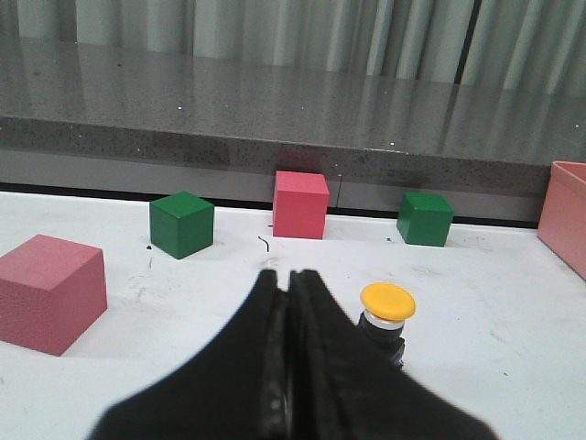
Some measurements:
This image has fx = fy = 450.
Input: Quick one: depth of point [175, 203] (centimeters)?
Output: Approx. 46.6 centimeters
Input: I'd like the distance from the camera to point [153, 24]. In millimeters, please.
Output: Approx. 1055 millimeters
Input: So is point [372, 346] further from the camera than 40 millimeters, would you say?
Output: Yes
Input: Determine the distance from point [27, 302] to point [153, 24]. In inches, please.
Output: Approx. 35.2 inches
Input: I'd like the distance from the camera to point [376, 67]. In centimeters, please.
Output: Approx. 114.7 centimeters
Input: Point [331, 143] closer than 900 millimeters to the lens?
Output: Yes
